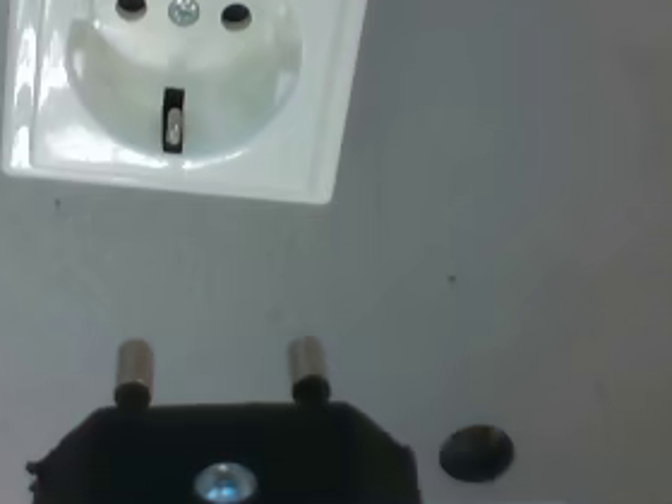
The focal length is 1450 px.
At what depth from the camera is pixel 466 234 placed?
33.0 cm

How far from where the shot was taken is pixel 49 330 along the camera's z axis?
33.3 centimetres

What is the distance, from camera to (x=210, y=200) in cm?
31.9

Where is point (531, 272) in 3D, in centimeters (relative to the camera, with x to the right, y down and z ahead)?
(4.4, 0.4, 33.7)

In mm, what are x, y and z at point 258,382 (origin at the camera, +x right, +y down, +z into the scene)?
(-18, 31, 346)

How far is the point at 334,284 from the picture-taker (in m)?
0.333

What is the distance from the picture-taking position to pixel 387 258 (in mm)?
331

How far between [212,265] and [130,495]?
21.5 centimetres

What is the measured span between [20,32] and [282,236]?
0.100m

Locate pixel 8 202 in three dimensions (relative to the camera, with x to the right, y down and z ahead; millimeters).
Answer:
(-72, -11, 314)

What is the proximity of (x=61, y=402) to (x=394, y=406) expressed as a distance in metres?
0.080

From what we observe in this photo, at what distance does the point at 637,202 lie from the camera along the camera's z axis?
1.081 ft

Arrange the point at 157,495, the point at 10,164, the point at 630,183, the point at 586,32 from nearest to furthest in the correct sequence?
the point at 157,495
the point at 10,164
the point at 586,32
the point at 630,183

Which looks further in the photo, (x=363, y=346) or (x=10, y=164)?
(x=363, y=346)

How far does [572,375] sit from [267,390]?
0.236ft

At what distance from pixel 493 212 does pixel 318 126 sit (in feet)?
0.273

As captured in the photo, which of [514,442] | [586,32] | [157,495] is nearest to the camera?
[157,495]

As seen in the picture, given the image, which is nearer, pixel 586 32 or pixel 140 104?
pixel 140 104

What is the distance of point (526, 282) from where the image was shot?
13.31 inches

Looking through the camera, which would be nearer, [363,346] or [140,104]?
[140,104]

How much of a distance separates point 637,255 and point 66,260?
0.423ft

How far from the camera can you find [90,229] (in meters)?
0.320

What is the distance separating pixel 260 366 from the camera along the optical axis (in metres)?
0.344
